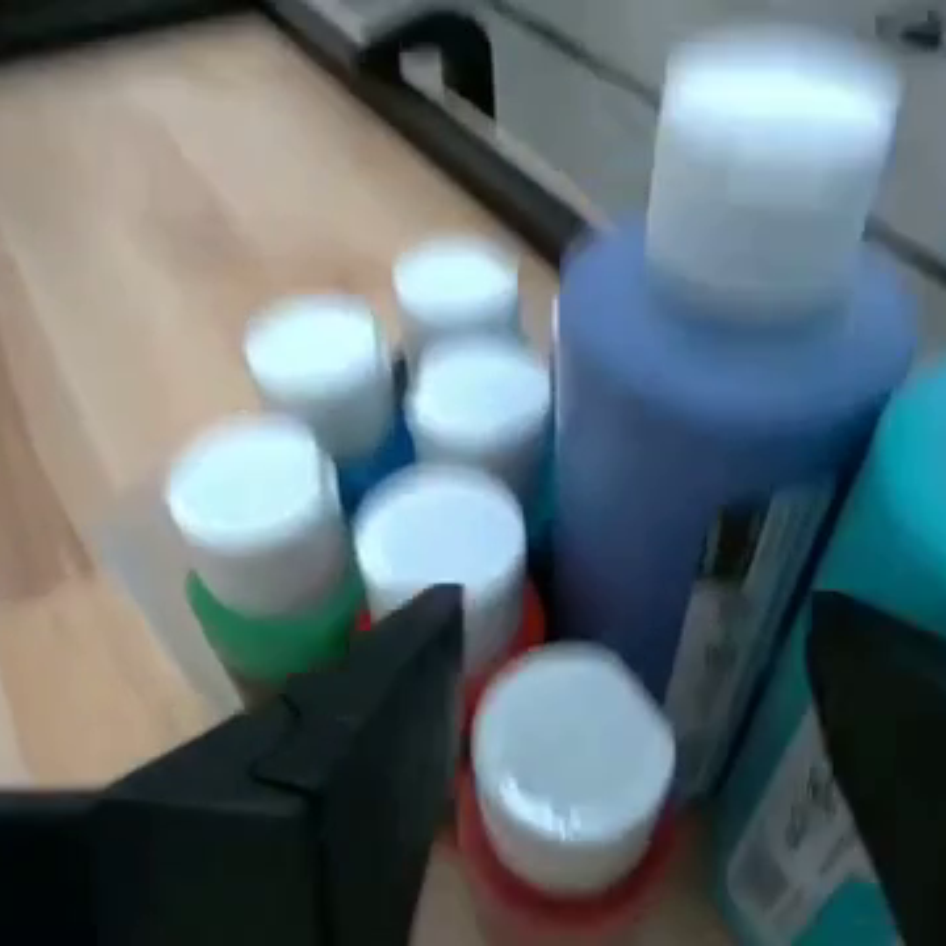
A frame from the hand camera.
is the white cap @ (x=574, y=747) over 40 mm wide
Answer yes or no.
No
How far is the white cap @ (x=574, y=747) from me, looking through this camera? I need it in millimetres. Number only.
120
